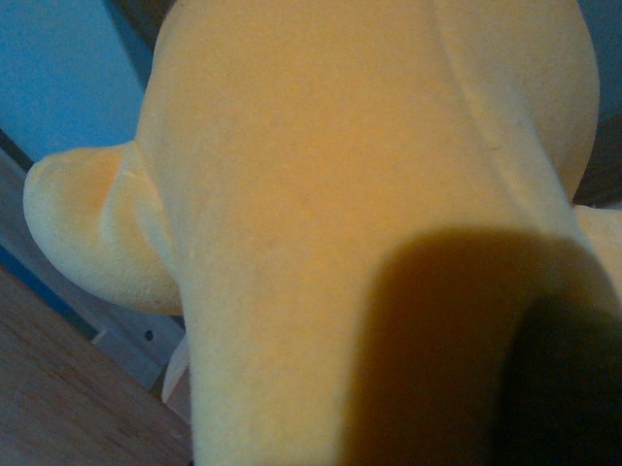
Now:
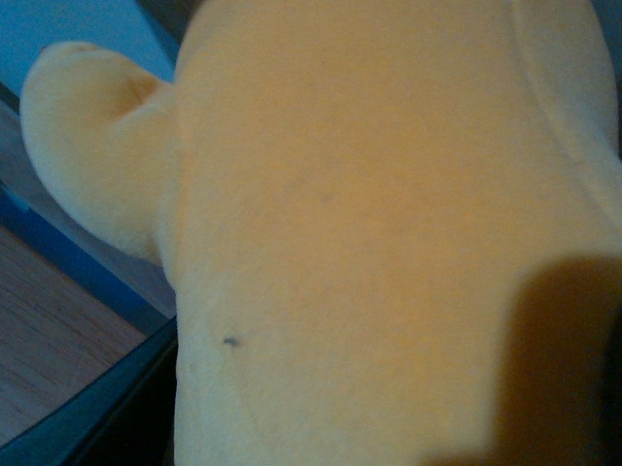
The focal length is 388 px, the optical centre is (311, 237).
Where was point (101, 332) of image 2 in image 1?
[52, 343]
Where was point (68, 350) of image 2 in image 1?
[14, 361]
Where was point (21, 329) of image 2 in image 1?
out of view
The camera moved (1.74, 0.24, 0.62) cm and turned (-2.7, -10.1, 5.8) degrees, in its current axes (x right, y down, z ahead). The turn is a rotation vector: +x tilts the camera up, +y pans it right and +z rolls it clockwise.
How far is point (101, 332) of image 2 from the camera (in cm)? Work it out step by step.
In image 1: (52, 343)
Lens distortion: small
Corrected for the turn = (52, 343) rotated by (2.7, 10.1, -5.8) degrees = (153, 335)
Disparity in x = 153 − 101 = 52 px
Pixels from centre = 153 − 311 = -158 px
Depth = (focal length × move right − pixels from centre × move ahead) ÷ disparity = (388 × 1.74 − (-158) × 0.62) ÷ 52 = (675.12 − (-97.96)) ÷ 52 = 773.08 ÷ 52 = 14.9 cm
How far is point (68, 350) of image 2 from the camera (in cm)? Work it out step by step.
In image 1: (14, 361)
Lens distortion: small
Corrected for the turn = (14, 361) rotated by (2.7, 10.1, -5.8) degrees = (125, 352)
Disparity in x = 125 − 68 = 57 px
Pixels from centre = 125 − 311 = -186 px
Depth = (focal length × move right − pixels from centre × move ahead) ÷ disparity = (388 × 1.74 − (-186) × 0.62) ÷ 57 = (675.12 − (-115.32)) ÷ 57 = 790.44 ÷ 57 = 13.9 cm
